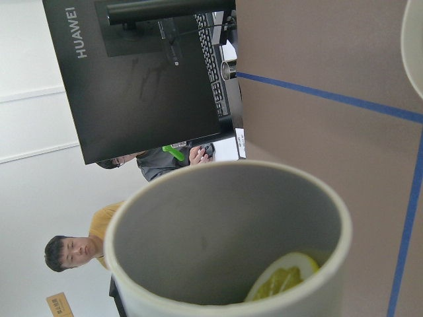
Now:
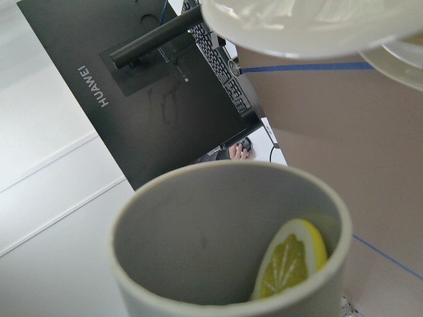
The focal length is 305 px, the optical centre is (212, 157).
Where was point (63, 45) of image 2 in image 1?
out of view
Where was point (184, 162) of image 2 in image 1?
[147, 145]
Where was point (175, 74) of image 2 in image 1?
[167, 54]
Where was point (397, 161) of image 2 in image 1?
[362, 207]
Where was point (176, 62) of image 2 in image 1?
[172, 42]
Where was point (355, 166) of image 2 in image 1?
hidden
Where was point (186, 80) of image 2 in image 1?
[176, 63]
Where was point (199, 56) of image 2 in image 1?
[197, 44]
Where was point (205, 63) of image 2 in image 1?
[200, 54]
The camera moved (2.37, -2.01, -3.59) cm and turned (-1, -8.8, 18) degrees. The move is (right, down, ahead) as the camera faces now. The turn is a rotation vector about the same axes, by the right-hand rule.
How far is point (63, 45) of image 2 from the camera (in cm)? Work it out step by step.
In image 1: out of view, so can't triangulate
Depth ≈ 69.9 cm
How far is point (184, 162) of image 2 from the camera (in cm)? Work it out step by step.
In image 1: (147, 145)
Lens distortion: small
Corrected for the turn = (147, 145) rotated by (1, 8.8, -18) degrees = (193, 153)
Shift in x = 193 - 184 = 9 px, too small to triangulate
Depth ≈ 72.6 cm
